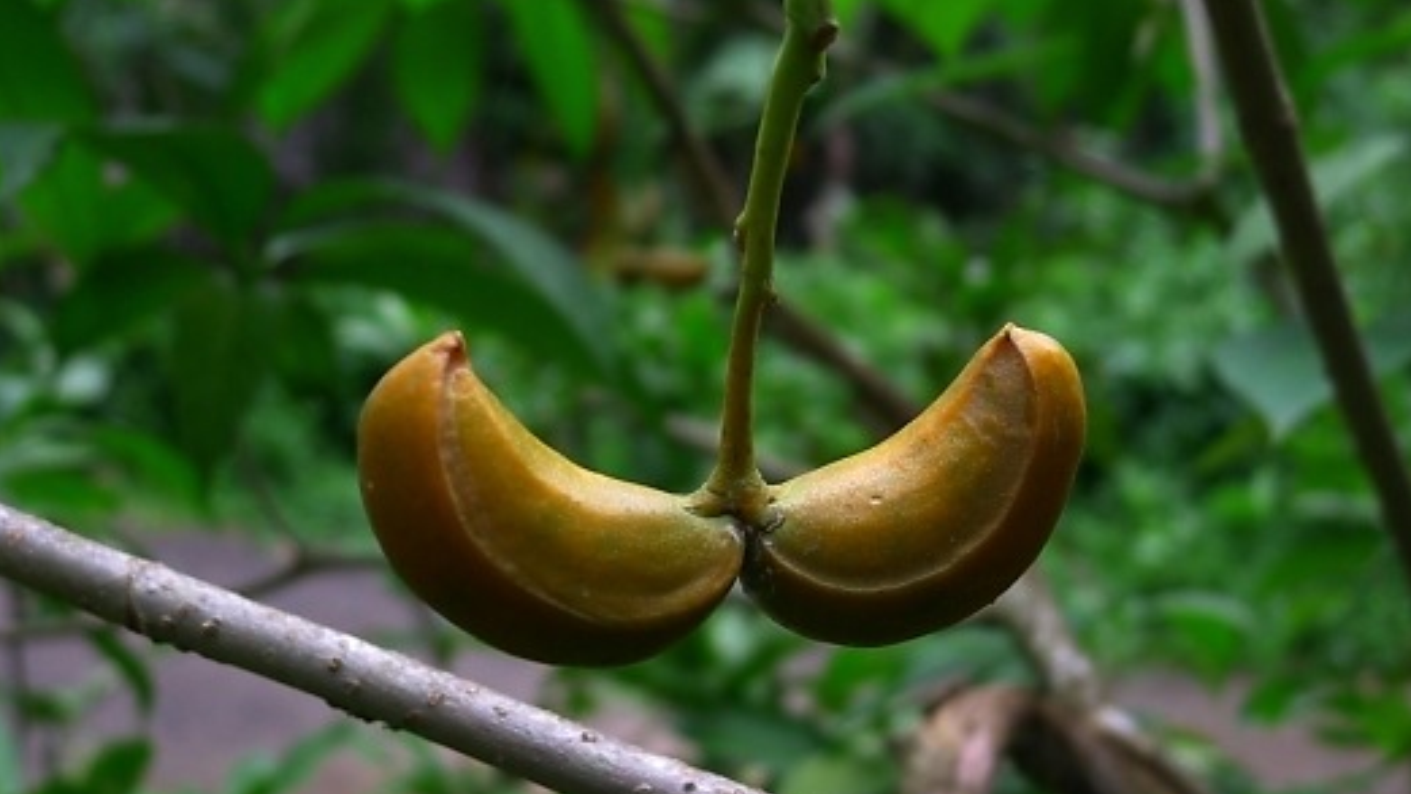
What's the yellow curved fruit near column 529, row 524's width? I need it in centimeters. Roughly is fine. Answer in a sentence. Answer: The estimated width of the yellow curved fruit near column 529, row 524 is 2 cm.
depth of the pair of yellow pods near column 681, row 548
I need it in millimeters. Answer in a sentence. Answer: The pair of yellow pods near column 681, row 548 appears at a camera distance of 246 mm.
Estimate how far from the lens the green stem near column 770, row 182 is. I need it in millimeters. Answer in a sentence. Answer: The distance from the camera to the green stem near column 770, row 182 is 231 mm.
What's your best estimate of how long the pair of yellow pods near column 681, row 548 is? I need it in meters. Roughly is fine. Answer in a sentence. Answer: A ruler laid along the pair of yellow pods near column 681, row 548 would read about 0.07 m.
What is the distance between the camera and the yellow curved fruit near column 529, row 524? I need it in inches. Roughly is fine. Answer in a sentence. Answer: Measured from the camera, the yellow curved fruit near column 529, row 524 is 9 in away.
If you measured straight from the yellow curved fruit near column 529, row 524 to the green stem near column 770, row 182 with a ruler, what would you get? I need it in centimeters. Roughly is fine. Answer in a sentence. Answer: A straight line from the yellow curved fruit near column 529, row 524 to the green stem near column 770, row 182 would be 4 cm long.
